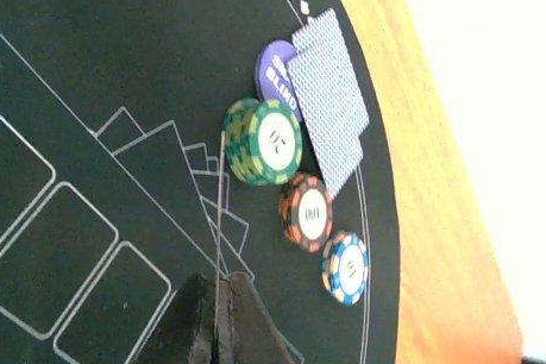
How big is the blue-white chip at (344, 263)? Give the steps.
True span ≈ 4.3 cm
Edges: (344, 232), (344, 305)
Apparent span = 305 - 232 = 73 px
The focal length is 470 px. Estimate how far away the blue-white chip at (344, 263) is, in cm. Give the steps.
Distance = focal length · true span / apparent span = 470 · 4.3 / 73 = 27.7 cm
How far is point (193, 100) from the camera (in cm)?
21.6
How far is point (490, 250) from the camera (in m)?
0.51
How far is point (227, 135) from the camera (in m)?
0.23
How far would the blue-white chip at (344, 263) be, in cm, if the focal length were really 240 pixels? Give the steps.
Distance = focal length · true span / apparent span = 240 · 4.3 / 73 = 14.1 cm
